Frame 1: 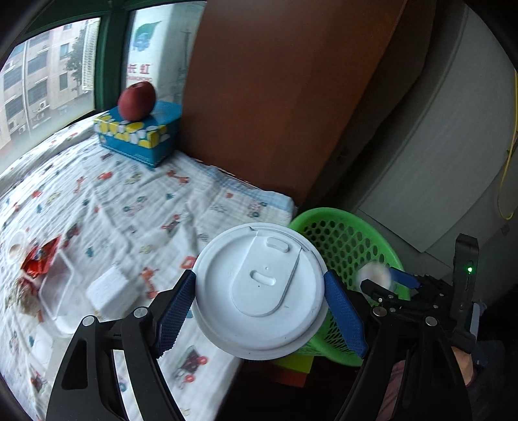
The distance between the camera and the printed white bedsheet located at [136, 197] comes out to 31.2 centimetres.
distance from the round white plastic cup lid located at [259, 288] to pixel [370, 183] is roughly 59.3 centimetres
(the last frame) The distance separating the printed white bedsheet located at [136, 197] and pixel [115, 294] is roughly 19.0 centimetres.
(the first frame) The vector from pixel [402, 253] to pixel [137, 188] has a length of 89.0 centimetres.
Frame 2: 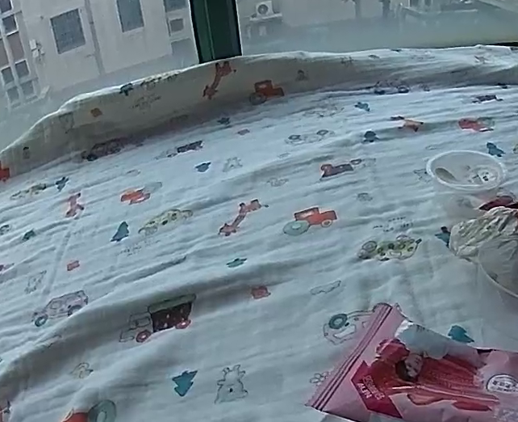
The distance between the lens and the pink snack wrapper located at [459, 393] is 20.0 centimetres.
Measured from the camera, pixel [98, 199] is 52.1 centimetres away.
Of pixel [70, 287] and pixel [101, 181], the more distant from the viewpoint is pixel [101, 181].
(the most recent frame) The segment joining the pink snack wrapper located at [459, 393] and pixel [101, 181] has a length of 46.3 centimetres.
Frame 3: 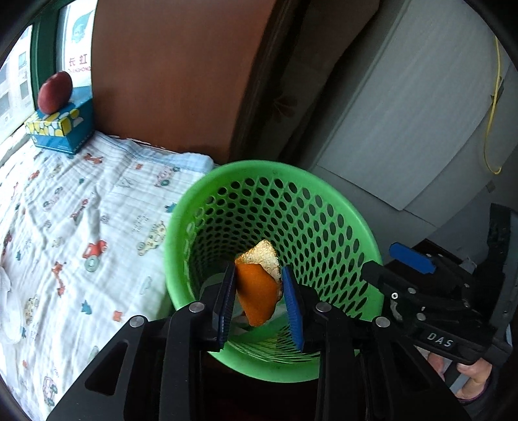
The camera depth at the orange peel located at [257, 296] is 11.2 centimetres.
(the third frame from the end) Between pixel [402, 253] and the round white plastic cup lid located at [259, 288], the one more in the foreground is the round white plastic cup lid located at [259, 288].
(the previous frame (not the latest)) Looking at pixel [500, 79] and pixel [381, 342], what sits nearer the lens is pixel [381, 342].
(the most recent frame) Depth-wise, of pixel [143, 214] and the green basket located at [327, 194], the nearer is pixel [143, 214].
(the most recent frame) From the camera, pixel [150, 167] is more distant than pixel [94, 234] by 8.4 centimetres.
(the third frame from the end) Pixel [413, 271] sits 66.9 centimetres from the camera.
